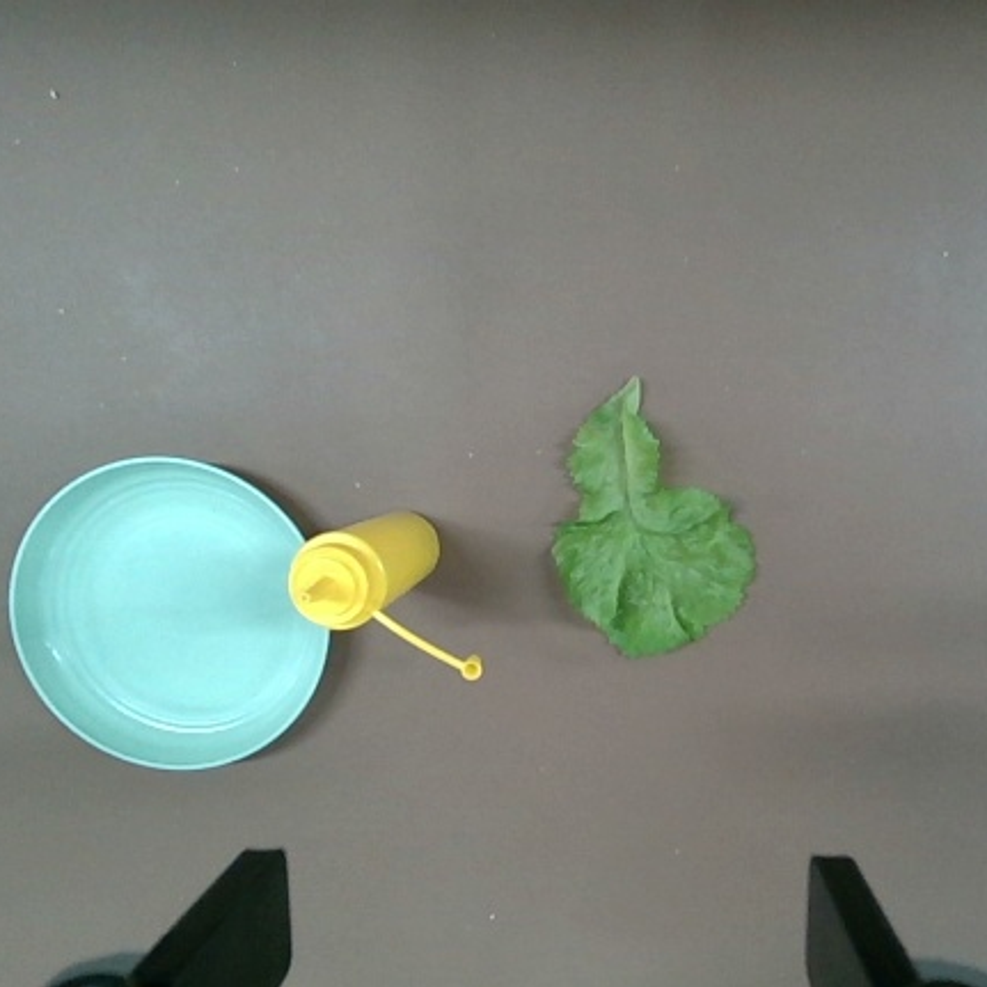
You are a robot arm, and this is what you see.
Is the pixel column number of the green lettuce leaf higher than that of the image's centre column? yes
To bring the green lettuce leaf to the middle of the view, should the image content be dragged right or left? left
